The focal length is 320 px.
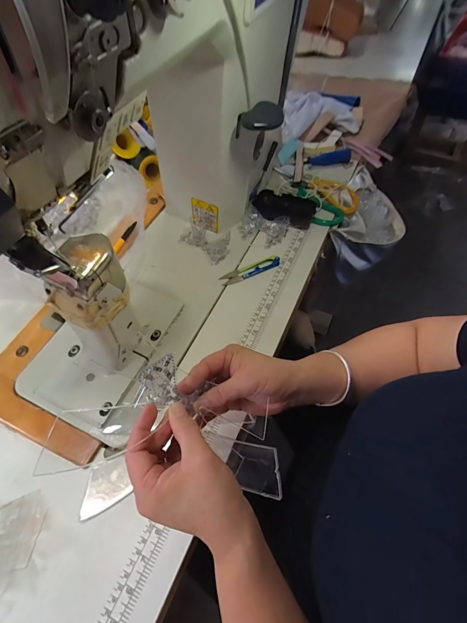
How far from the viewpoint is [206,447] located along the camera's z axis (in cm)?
26.0

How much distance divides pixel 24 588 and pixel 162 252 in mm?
437

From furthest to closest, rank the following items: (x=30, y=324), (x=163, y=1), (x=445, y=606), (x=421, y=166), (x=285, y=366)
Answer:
(x=421, y=166)
(x=30, y=324)
(x=285, y=366)
(x=163, y=1)
(x=445, y=606)

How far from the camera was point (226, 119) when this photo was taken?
1.327 feet

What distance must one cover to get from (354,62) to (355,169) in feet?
1.797

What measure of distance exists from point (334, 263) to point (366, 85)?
22.62 inches

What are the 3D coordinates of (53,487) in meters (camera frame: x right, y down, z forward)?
(-0.204, 0.199, 0.358)

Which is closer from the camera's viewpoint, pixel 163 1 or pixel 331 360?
pixel 163 1

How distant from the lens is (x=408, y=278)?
56.90 inches

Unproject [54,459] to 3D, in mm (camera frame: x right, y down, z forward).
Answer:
(-210, 174, 370)

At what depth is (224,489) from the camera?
24.5 cm

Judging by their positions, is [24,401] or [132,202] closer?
[24,401]

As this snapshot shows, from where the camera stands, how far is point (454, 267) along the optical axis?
1438 millimetres

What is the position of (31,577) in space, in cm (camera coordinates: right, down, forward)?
(-20.2, 26.6, 31.6)

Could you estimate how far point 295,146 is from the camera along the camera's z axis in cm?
66.6

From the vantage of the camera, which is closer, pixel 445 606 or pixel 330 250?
pixel 445 606

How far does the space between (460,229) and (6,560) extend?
6.069 ft

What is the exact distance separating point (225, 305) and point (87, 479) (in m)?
0.376

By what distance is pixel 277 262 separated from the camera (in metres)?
0.520

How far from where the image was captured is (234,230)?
562mm

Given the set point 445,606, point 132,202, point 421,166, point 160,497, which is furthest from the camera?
point 421,166

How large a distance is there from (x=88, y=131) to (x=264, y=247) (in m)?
0.382

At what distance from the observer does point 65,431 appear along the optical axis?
0.386 metres
